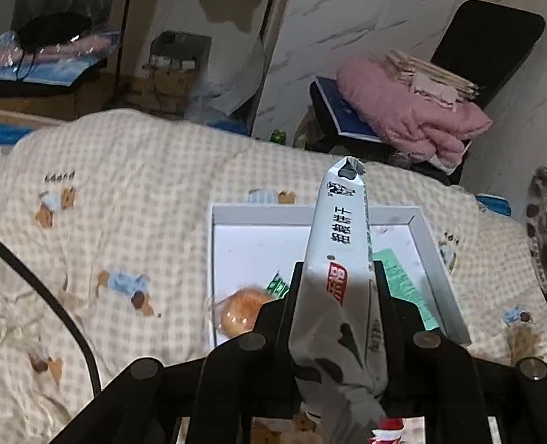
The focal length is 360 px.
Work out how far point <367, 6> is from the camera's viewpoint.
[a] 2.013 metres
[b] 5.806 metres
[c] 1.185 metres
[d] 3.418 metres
[c] 1.185 metres
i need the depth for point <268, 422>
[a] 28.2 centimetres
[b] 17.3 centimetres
[a] 28.2 centimetres
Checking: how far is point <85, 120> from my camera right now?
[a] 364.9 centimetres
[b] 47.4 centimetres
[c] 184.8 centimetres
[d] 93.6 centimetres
[b] 47.4 centimetres
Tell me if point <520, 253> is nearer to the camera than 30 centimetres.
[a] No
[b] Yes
[a] No
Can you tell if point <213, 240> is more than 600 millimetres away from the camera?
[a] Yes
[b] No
[b] No
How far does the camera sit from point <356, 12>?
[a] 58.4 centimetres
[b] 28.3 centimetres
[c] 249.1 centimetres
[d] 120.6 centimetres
[d] 120.6 centimetres
